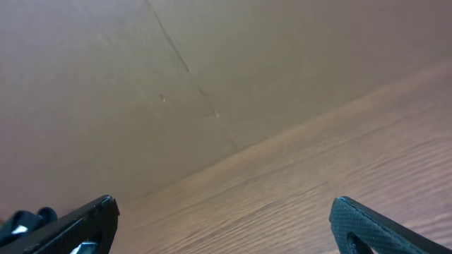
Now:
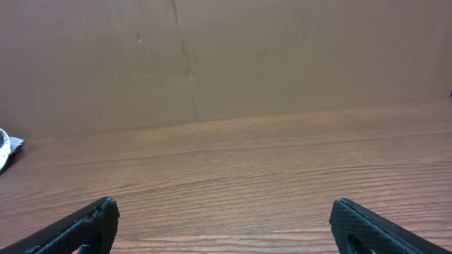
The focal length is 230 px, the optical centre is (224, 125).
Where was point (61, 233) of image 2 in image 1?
on the gripper
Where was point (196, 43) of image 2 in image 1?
[211, 83]
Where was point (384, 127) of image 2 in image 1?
[430, 93]
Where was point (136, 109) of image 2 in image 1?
[181, 158]
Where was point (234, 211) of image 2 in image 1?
[297, 232]
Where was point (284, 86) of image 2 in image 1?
[307, 90]
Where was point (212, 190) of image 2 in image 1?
[270, 216]
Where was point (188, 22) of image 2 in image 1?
[198, 69]
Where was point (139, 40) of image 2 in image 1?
[164, 100]
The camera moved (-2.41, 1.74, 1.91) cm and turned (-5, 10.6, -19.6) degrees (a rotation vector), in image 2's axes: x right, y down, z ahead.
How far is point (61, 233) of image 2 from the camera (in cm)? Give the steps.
In image 1: it moves with the camera, so can't triangulate
Depth: about 6.3 cm
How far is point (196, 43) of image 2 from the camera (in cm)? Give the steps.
In image 1: (211, 83)
Lens distortion: small
Without the rotation = (211, 83) rotated by (5, -10.6, 19.6) degrees = (187, 52)
Disparity in x = 187 - 196 = -9 px, too small to triangulate
Depth: about 54.4 cm
